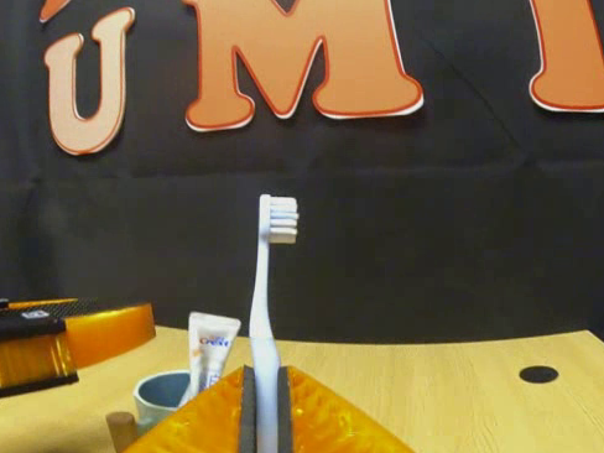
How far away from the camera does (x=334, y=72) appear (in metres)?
0.514

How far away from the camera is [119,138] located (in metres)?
0.671

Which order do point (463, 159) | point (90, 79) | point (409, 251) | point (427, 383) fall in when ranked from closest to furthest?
point (427, 383) → point (463, 159) → point (409, 251) → point (90, 79)

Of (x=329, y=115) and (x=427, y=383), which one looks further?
(x=329, y=115)

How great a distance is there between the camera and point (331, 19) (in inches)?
19.55

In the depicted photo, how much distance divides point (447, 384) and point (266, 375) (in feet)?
1.255

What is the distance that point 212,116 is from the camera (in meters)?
0.595

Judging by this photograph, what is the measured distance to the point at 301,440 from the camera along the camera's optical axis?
90 mm

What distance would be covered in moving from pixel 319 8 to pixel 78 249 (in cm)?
70.8

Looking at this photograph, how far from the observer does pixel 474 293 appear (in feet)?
1.720

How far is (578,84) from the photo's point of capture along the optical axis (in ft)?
1.335

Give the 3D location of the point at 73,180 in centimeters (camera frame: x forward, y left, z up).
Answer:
(72.9, 47.4, 10.4)

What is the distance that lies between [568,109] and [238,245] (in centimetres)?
54.4

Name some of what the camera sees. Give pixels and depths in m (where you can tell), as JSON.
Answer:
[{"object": "white toothbrush", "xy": [266, 300]}, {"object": "cup", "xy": [163, 392], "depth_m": 0.287}]

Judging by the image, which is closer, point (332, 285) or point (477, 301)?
point (477, 301)

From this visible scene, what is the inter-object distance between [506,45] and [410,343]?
50.3 cm

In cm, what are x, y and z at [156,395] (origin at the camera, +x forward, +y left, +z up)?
(28.1, 11.3, -15.8)

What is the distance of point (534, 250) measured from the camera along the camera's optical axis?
483 millimetres
